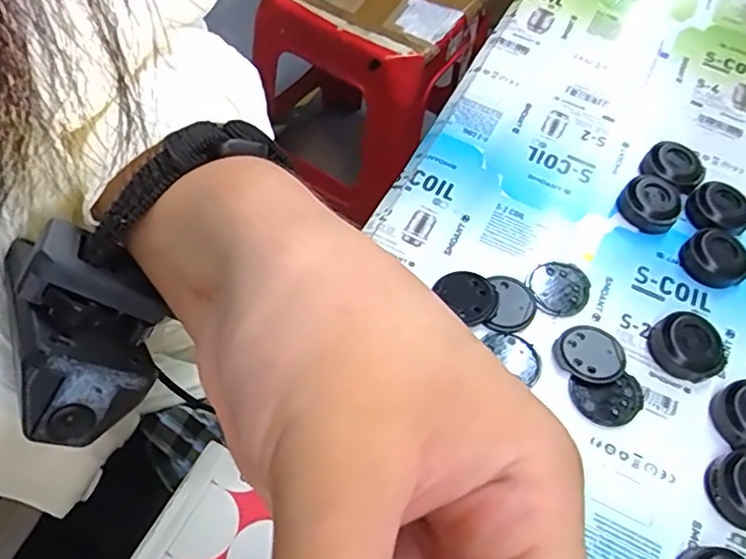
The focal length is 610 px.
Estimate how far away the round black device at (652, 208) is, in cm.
31.6
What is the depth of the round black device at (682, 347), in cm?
27.4
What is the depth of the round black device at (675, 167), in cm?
33.1
